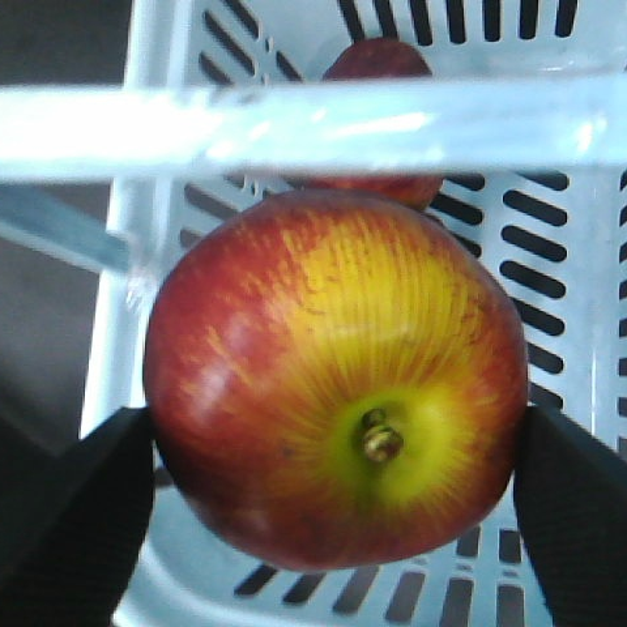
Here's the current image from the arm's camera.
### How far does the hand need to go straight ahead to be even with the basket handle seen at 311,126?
approximately 9 millimeters

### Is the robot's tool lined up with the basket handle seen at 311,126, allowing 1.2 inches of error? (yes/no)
no

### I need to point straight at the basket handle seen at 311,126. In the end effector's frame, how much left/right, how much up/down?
4 millimeters left and 59 millimeters up

